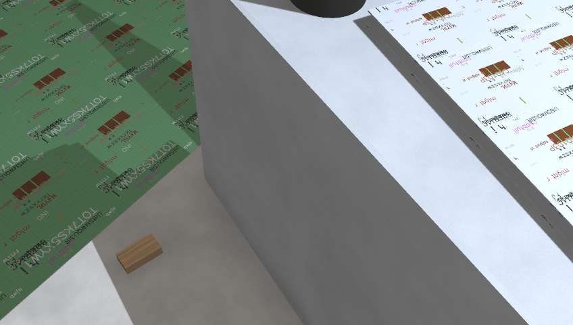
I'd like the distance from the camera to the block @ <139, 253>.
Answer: ~56.7 centimetres
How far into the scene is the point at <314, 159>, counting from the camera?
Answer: ~36.4 centimetres
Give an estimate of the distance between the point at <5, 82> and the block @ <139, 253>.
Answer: ~148.6 centimetres
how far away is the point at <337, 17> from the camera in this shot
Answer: ~36.8 centimetres
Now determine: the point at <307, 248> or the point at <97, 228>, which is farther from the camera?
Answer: the point at <97, 228>
